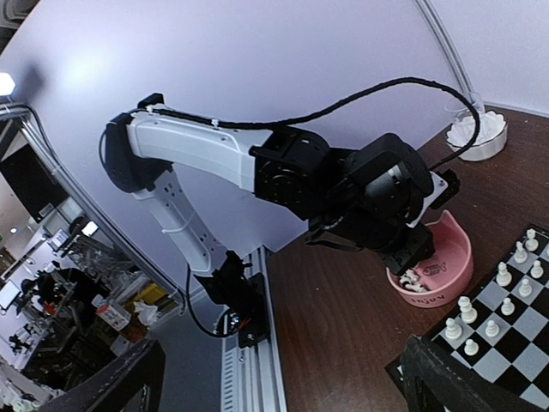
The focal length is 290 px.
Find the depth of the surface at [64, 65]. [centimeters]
52.7cm
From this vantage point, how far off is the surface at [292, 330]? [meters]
0.472m
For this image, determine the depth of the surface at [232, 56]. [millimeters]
588mm
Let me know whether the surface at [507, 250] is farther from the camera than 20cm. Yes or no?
Yes
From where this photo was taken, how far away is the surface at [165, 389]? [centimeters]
52.6cm
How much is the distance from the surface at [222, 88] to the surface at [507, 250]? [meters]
0.624m
